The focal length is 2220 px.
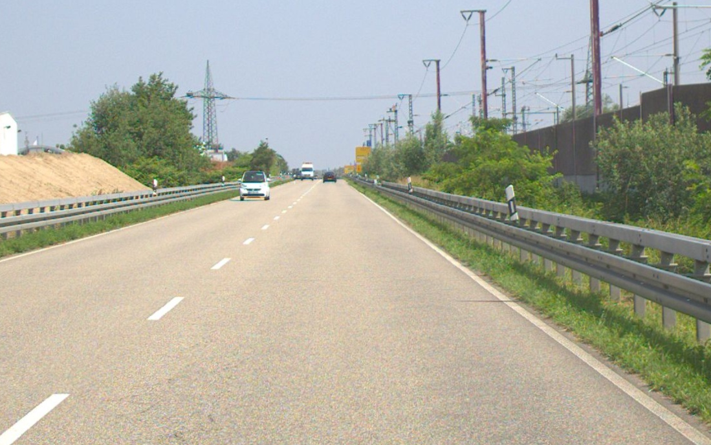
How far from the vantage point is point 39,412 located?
45.4 feet

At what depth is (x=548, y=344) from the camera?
1954 centimetres

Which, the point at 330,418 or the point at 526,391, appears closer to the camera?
the point at 330,418

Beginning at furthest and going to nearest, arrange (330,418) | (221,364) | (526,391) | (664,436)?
(221,364) → (526,391) → (330,418) → (664,436)

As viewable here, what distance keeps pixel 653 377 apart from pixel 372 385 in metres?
2.11

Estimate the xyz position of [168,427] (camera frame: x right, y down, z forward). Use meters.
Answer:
(-1.10, 1.19, 13.04)

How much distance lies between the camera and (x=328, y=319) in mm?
22560

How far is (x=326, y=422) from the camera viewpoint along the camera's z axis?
13.5m

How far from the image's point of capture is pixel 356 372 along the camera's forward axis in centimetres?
1669

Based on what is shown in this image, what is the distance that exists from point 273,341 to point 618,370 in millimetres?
3831

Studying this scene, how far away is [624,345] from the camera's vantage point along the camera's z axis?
18.4 meters

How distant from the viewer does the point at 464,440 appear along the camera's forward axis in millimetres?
12564

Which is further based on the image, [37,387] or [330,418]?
[37,387]

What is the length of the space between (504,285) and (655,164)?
38.8 feet

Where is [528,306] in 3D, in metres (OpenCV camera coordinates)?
(1.93, 0.93, 24.73)

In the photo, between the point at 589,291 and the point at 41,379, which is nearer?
the point at 41,379

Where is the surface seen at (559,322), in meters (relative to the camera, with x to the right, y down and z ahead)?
(2.02, 0.99, 21.96)

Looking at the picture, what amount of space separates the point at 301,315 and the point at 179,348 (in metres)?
4.31

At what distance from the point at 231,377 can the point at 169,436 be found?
11.8ft

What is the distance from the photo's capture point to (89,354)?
711 inches

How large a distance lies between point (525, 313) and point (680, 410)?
9.45 metres

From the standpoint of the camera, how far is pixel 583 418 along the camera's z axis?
13.8 meters

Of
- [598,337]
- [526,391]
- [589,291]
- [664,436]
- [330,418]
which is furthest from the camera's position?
[589,291]
